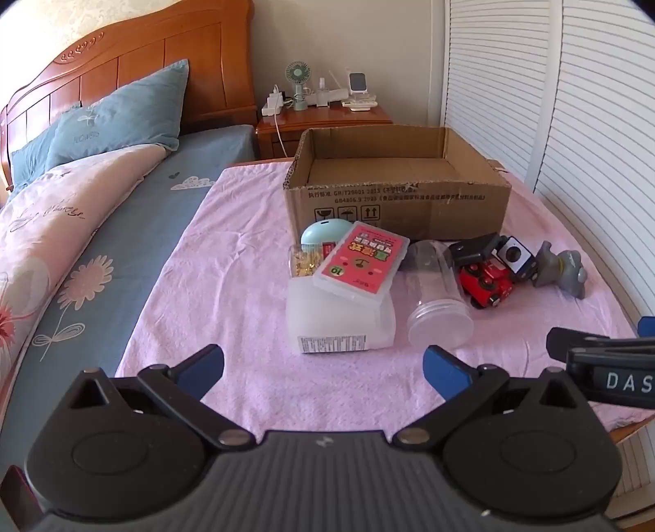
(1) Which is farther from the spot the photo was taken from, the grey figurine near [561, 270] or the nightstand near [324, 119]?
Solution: the nightstand
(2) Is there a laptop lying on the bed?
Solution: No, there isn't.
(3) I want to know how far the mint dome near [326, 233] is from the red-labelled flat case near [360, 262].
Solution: 7.1 cm
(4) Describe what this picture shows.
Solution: A black gripper faces a surface covered with a pink cloth, where an open cardboard box, plastic containers and small toys sit beside a bed with a wooden headboard.
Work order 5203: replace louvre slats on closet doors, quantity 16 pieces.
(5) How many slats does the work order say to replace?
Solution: The work order says to replace 16 pieces.
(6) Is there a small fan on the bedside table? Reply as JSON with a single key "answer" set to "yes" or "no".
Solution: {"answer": "yes"}
